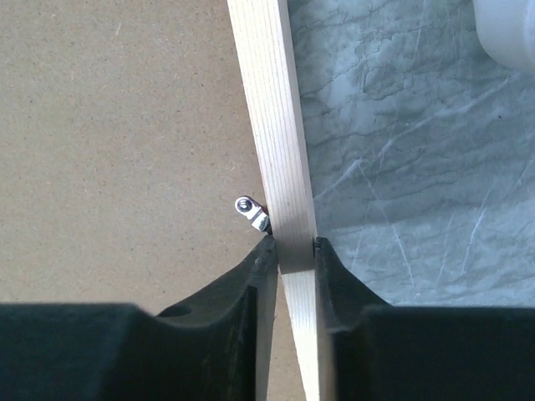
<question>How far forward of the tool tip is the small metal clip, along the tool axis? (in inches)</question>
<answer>0.5 inches</answer>
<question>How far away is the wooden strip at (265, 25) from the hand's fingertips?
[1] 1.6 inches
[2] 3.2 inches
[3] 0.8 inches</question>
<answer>[2] 3.2 inches</answer>
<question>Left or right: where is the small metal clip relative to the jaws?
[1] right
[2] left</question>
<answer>[2] left</answer>
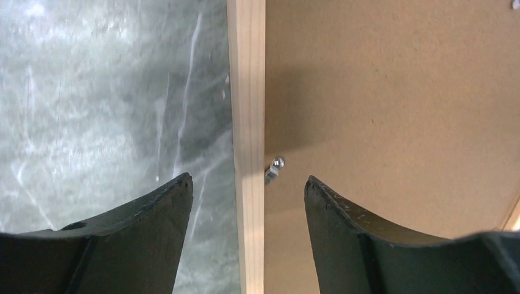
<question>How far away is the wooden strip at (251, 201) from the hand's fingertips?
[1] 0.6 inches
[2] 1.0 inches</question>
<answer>[2] 1.0 inches</answer>
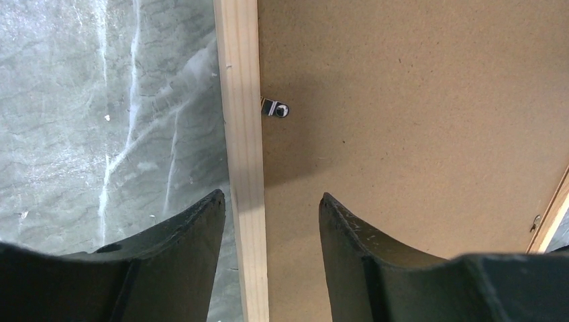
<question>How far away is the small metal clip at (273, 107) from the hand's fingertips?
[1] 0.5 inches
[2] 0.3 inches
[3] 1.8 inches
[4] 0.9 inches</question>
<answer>[3] 1.8 inches</answer>
